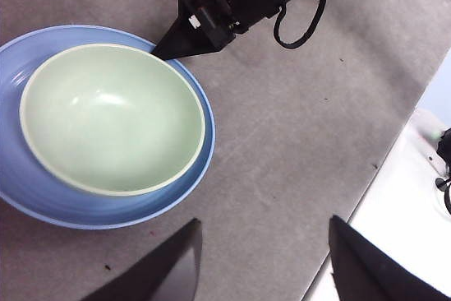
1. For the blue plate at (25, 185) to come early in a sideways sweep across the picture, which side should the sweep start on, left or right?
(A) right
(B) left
B
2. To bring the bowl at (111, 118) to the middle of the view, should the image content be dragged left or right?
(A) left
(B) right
B
